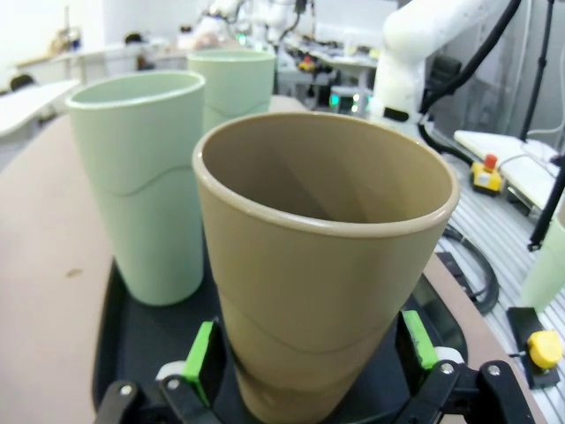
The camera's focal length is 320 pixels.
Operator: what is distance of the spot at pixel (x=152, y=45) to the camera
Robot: About 244cm
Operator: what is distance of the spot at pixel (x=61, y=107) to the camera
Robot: About 284cm
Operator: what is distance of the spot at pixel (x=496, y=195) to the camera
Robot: About 73cm
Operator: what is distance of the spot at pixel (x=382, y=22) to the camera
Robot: About 177cm
